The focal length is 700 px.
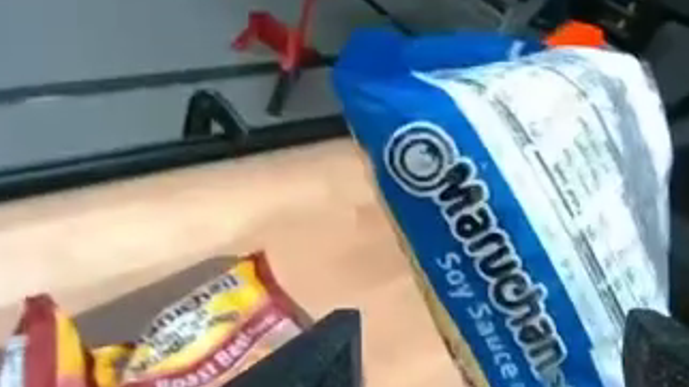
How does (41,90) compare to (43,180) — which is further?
(41,90)

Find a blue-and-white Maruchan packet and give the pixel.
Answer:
(538,229)

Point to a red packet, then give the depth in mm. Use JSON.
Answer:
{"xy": [142, 358], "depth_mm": 402}

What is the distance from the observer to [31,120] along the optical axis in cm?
196.9

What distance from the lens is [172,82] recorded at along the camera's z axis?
7.656ft

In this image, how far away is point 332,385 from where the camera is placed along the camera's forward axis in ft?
0.279

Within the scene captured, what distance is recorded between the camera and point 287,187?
0.690m

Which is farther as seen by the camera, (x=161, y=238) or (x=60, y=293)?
(x=161, y=238)

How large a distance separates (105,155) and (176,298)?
0.232 m

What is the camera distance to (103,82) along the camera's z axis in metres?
2.209

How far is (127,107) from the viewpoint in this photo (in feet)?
7.036

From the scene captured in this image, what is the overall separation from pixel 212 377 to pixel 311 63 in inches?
93.91

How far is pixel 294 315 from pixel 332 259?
0.183 metres

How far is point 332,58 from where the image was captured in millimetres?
2793

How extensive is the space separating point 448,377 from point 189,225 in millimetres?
254

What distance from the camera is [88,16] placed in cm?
247.7

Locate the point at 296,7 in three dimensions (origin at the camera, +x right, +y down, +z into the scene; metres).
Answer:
(-0.200, -0.809, 3.085)

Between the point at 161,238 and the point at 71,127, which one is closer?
the point at 161,238

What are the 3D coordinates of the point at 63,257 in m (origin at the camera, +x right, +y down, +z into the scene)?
(-0.209, 0.049, 0.544)
